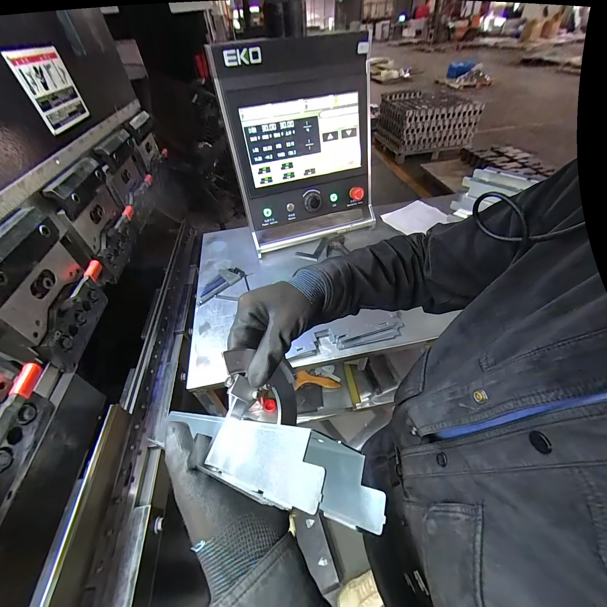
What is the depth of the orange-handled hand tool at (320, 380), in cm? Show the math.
Edge pixels: (295, 384), (340, 384)
True size across the view ≈ 15.5 cm
Apparent size = 340 − 295 = 45 px
Focal length ≈ 270 px
Depth = focal length × true size ÷ apparent size = 270 × 15.5 ÷ 45 = 93.0 cm
